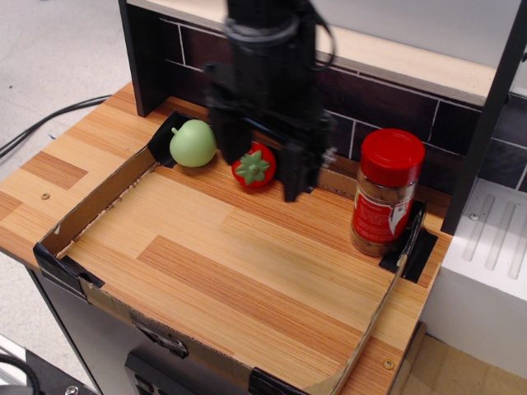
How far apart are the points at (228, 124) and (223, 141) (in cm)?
1.3
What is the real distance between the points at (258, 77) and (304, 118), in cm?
3.4
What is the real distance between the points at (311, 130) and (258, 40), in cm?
6.3
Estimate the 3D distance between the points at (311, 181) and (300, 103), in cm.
6.0
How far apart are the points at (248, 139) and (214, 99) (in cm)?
4.6
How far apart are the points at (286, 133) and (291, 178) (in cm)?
2.8
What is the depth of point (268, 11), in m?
0.249
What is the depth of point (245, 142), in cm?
35.8
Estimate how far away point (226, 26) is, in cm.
26.6
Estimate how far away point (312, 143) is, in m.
0.290
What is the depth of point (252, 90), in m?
0.288
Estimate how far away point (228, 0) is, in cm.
25.8
